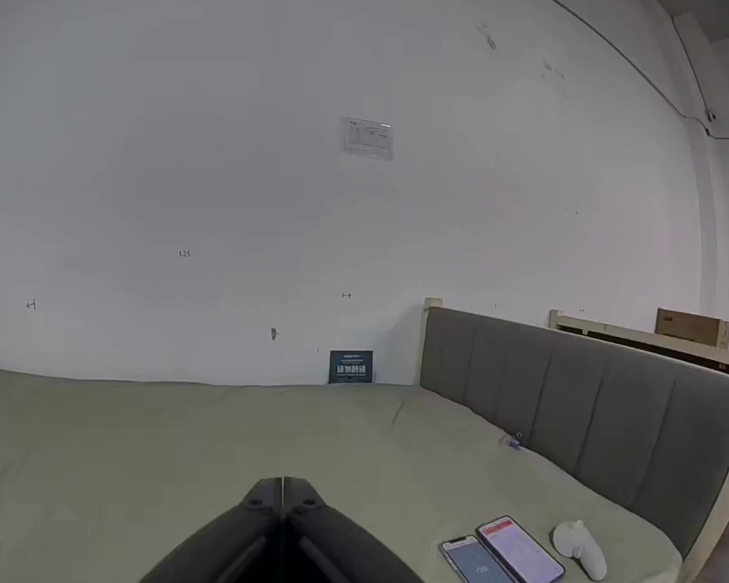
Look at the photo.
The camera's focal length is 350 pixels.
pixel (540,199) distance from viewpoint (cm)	169.4
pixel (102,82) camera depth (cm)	93.6
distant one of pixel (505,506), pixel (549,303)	pixel (549,303)
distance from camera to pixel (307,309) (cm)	127.3
